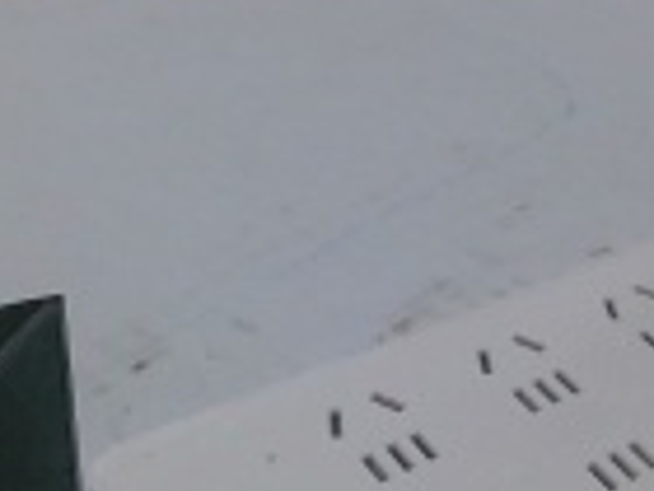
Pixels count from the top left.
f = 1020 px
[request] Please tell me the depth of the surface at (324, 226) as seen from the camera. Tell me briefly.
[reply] From the lens, the surface at (324, 226) is about 32.4 cm away.
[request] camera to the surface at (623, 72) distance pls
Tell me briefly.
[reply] The surface at (623, 72) has a depth from the camera of 43.1 cm.
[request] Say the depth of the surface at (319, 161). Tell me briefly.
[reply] The camera is separated from the surface at (319, 161) by 35.5 cm.
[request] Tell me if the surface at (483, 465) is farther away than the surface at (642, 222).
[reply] No
